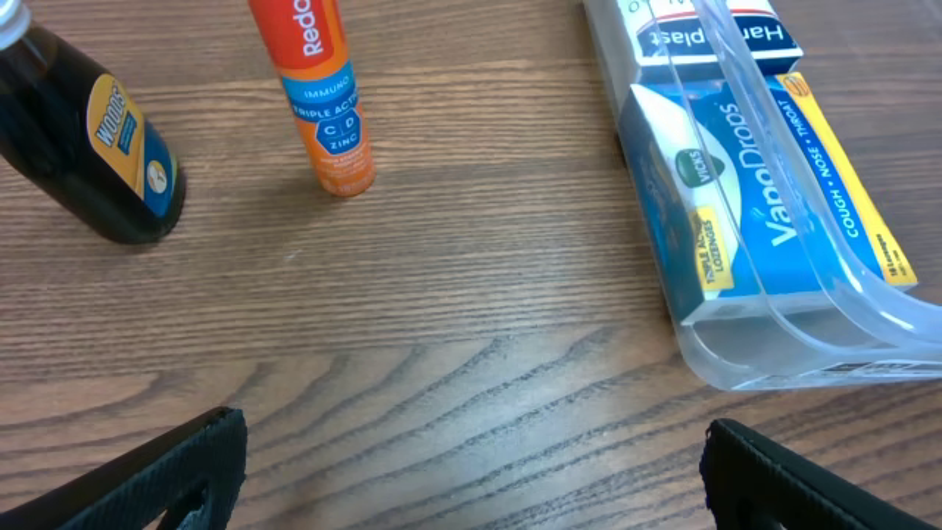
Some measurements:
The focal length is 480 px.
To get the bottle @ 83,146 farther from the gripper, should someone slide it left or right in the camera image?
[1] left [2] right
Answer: [1]
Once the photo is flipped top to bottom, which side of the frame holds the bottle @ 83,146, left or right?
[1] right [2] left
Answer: [2]
